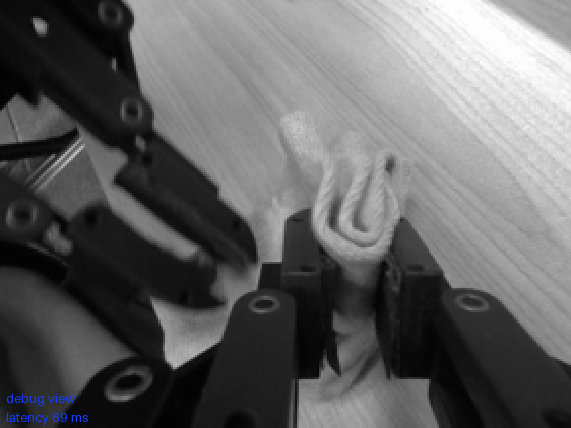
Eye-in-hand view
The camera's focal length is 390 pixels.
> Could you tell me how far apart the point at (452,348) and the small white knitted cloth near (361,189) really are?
4.0cm
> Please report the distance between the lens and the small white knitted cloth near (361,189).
8.8cm
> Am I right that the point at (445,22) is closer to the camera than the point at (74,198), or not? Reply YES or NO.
YES
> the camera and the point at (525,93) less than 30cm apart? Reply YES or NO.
YES
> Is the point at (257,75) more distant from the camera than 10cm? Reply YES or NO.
YES
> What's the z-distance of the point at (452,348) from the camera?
5.9cm
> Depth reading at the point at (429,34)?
13.9cm
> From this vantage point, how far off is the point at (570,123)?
10.9cm
